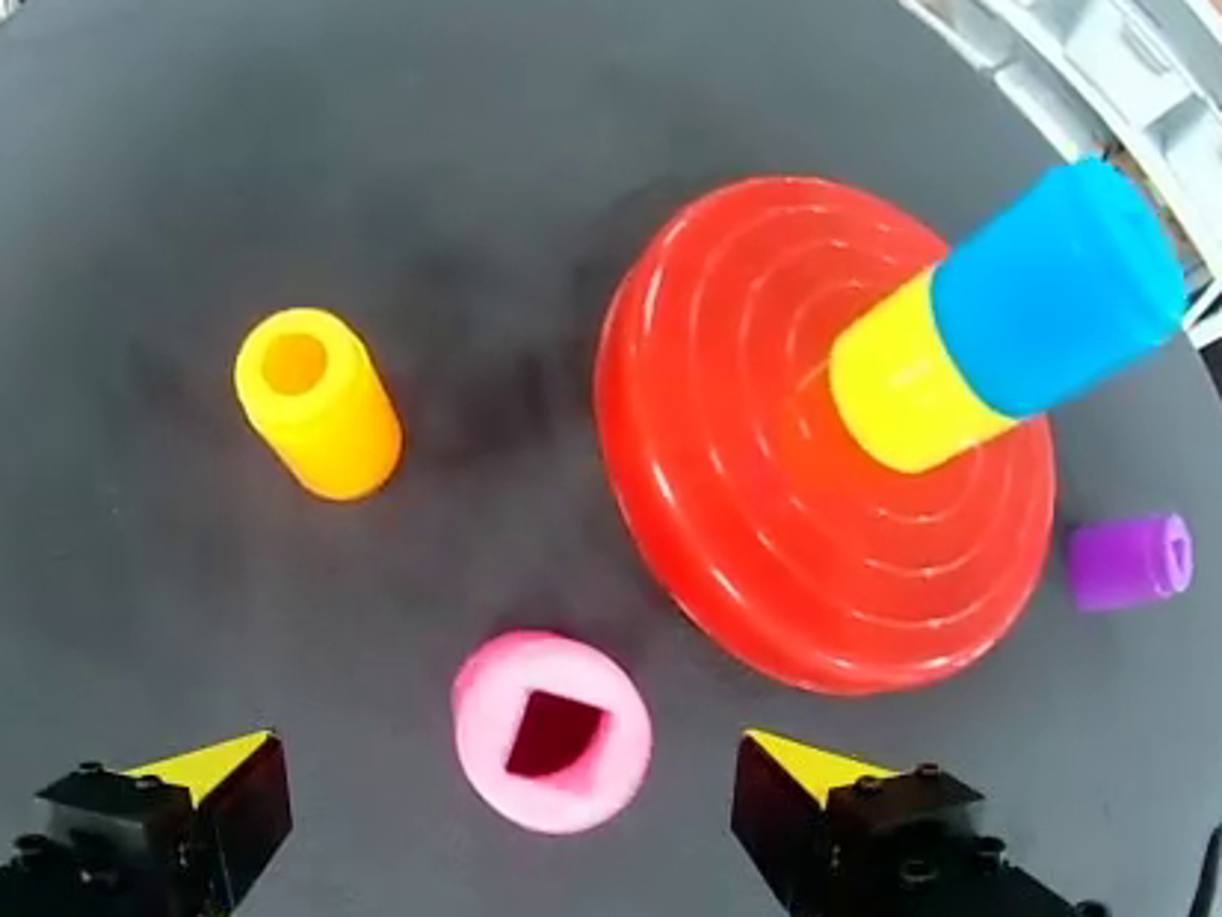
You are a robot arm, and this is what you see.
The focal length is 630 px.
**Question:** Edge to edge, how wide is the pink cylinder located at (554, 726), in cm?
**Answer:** 3.4 centimetres

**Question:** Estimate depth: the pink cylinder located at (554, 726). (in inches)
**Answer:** 4.1 inches from the camera.

